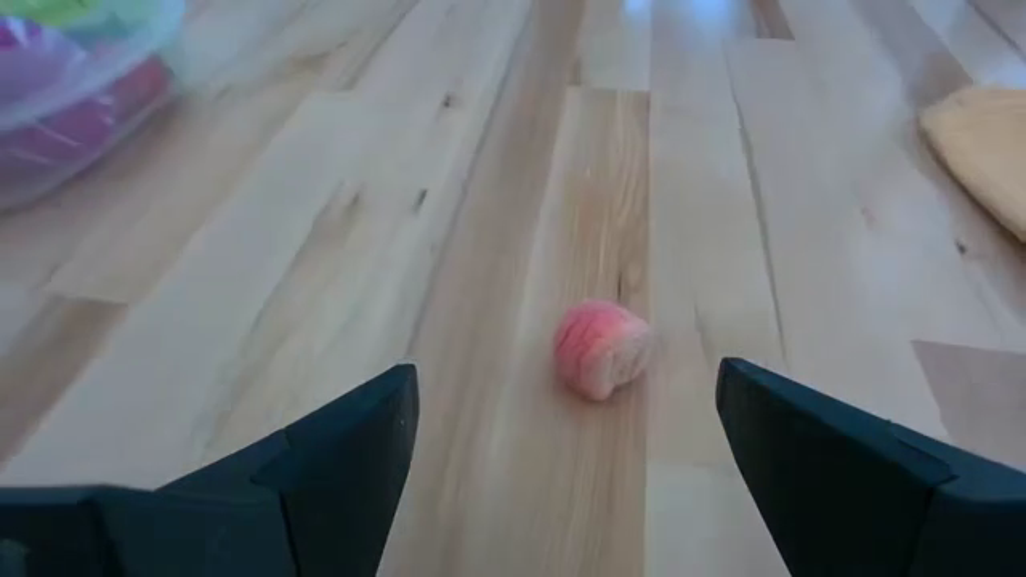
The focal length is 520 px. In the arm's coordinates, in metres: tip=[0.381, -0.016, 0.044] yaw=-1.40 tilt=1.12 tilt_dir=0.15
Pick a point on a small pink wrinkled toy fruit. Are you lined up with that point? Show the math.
Small pink wrinkled toy fruit: at (603, 337)
Where the gripper would land if lowered straight down: (550, 477)
Error right in the picture ≈ 0.014 m
Error up in the picture ≈ 0.029 m
Picture right, in the arm's axes = (cos(yaw), sin(yaw)) = (cos(-1.40), sin(-1.40)) = (0.170, -0.985)
Picture up, in the arm's axes = (-sin(yaw), cos(yaw)) = (0.985, 0.170)
Move = error right · picture right + error up · picture up = 0.014 · (0.170, -0.985) + 0.029 · (0.985, 0.170) = (0.031, -0.009) m
New position = tip + move = (0.381, -0.016) + (0.031, -0.009) = (0.412, -0.025) m
Distance to move = √(0.031² + (-0.009)²) = 0.032 m
Lined up (within 0.02 m)? 0.032 ≥ 0.02, so no
